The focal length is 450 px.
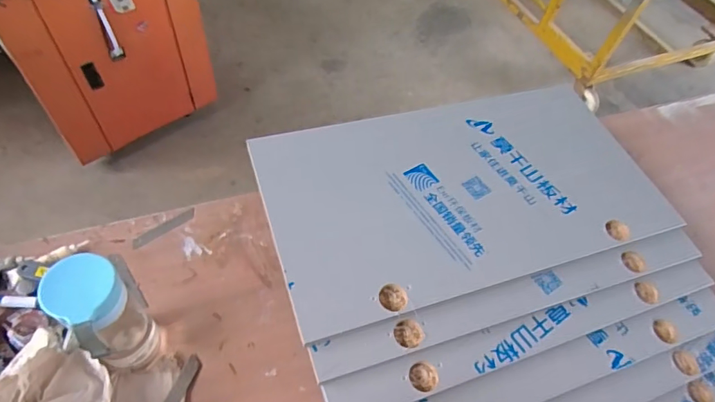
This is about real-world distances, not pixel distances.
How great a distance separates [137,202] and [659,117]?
1666 mm

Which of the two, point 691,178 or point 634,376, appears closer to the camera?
point 634,376

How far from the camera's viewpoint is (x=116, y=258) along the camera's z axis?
0.667 meters

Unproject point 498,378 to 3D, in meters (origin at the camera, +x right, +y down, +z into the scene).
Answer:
(0.177, 0.223, 0.563)

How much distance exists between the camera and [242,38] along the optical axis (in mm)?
2078

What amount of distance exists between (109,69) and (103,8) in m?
0.199

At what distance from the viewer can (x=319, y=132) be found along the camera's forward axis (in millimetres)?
677

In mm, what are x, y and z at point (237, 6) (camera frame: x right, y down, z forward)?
(-602, -981, 2275)

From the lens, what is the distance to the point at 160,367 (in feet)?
1.922

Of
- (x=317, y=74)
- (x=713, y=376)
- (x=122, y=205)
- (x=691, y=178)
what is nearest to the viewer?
(x=713, y=376)

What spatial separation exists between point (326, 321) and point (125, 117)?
1.386 metres

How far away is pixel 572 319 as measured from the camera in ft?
2.014

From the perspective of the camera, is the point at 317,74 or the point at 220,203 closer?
the point at 220,203

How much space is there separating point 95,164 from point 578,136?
5.235ft

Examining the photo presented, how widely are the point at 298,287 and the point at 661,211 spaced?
0.550 m

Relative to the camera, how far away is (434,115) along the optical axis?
0.750m

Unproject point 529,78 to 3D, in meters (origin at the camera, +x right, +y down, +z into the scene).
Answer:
(0.830, -0.593, 2.171)

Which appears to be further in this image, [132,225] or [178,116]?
[178,116]

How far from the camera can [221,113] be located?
1.804m

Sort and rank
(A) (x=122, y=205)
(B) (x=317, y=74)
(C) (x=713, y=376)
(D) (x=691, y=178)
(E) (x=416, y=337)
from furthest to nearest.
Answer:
(B) (x=317, y=74) → (A) (x=122, y=205) → (D) (x=691, y=178) → (C) (x=713, y=376) → (E) (x=416, y=337)

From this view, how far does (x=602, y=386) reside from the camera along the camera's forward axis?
0.590m

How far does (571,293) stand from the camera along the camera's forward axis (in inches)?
24.47

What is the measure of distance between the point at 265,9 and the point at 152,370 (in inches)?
82.92
